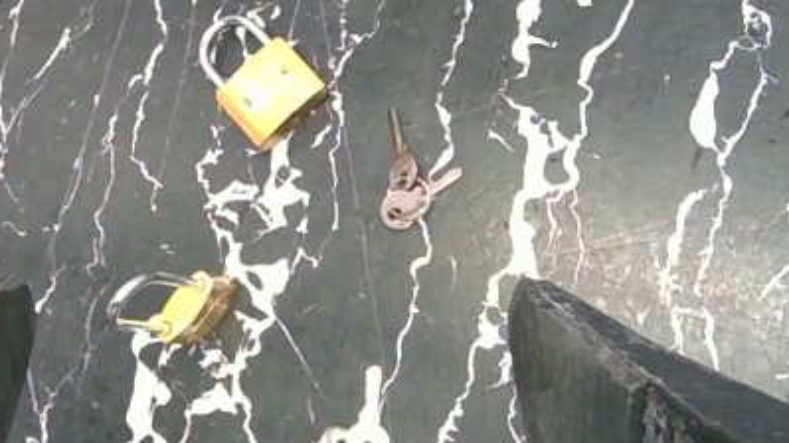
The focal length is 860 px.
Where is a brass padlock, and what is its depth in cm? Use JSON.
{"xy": [269, 91], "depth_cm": 34.4}
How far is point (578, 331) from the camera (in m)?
0.114
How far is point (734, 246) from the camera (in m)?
0.290
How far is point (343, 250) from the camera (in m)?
0.333
